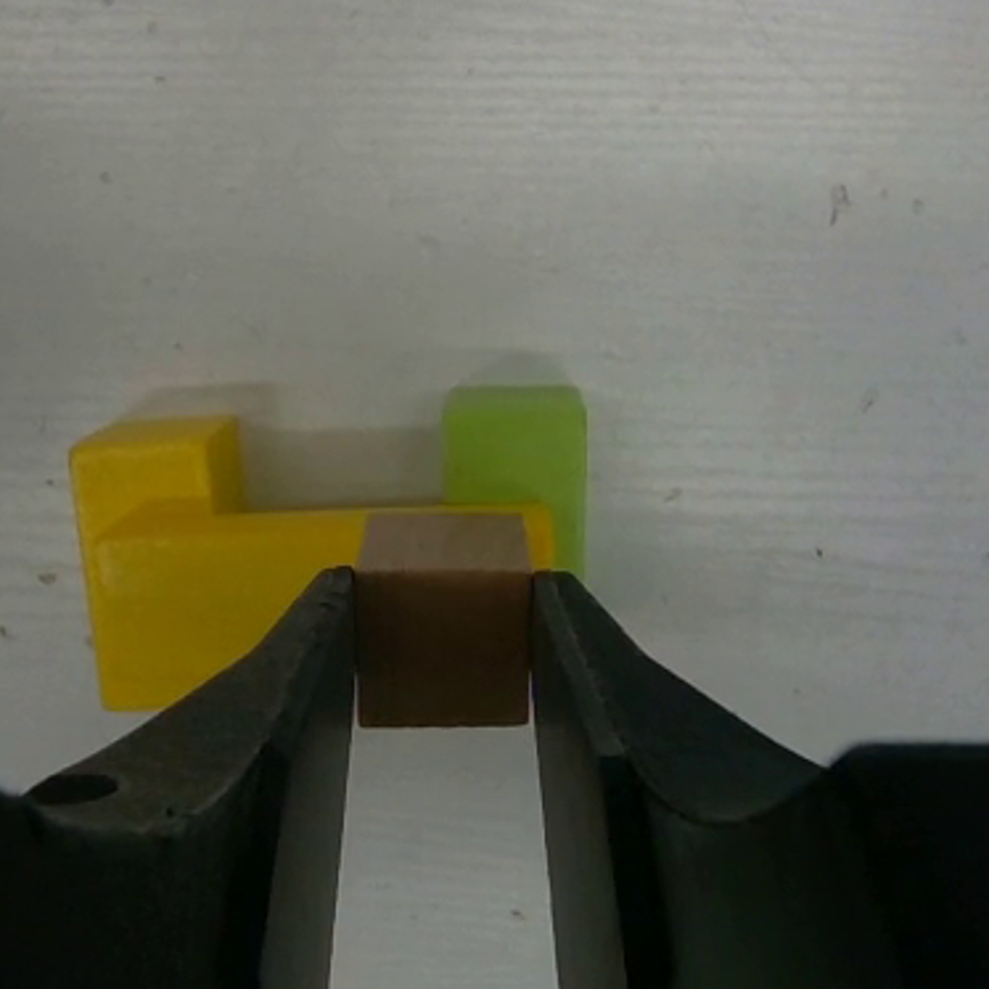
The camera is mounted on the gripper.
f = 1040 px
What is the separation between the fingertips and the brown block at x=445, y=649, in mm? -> About 10 millimetres straight-line.
